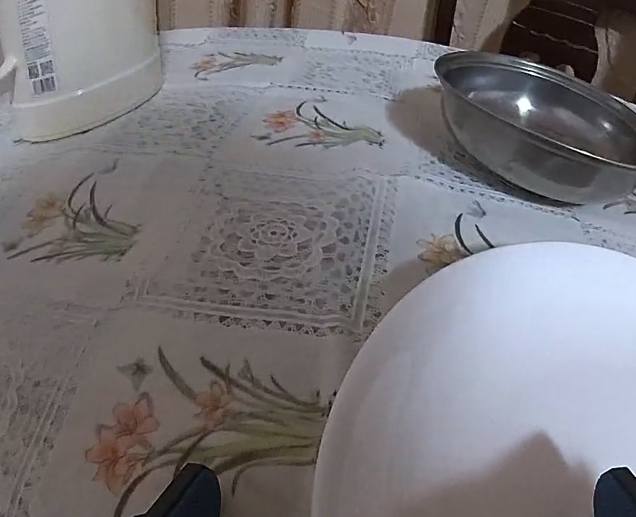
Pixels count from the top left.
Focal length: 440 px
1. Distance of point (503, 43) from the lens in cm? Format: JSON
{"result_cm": 60.7}
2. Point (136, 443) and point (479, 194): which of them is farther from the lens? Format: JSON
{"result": "point (479, 194)"}
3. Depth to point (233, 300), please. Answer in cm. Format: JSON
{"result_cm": 16.4}
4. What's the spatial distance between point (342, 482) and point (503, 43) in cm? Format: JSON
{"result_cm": 71.2}
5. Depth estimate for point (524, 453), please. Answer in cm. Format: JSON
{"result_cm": 11.1}
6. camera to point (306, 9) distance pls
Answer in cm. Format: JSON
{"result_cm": 60.2}
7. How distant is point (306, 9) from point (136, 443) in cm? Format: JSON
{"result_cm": 64.9}
